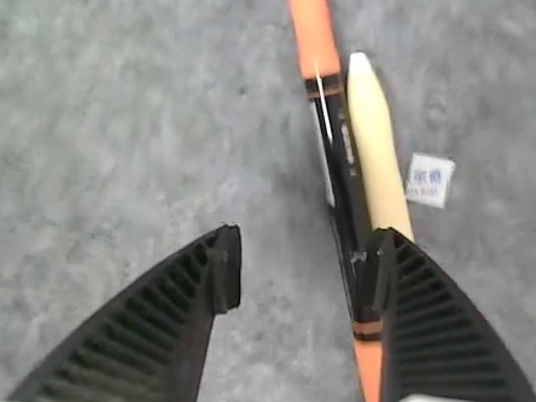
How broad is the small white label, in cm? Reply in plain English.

To grasp the small white label, the gripper must open about 1.3cm.

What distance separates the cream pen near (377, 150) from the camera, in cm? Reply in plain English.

The scene depth at the cream pen near (377, 150) is 14.7cm.

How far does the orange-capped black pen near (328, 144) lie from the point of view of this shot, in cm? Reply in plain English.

Measured from the camera, the orange-capped black pen near (328, 144) is 14.7cm away.

